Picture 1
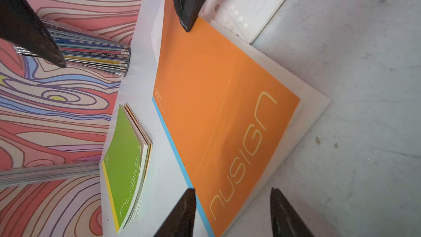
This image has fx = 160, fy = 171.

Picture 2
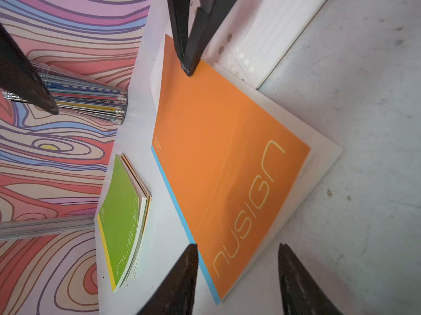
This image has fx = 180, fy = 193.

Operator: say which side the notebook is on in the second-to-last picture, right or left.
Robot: left
